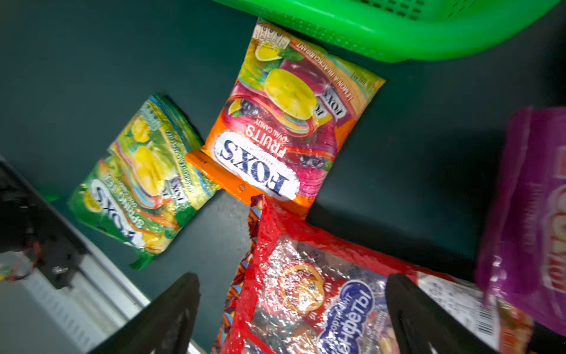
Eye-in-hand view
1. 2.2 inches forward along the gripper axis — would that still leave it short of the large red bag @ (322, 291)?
Nope
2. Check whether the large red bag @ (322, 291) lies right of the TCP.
Yep
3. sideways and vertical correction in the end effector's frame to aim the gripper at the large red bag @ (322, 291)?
Right by 1.2 inches, down by 2.5 inches
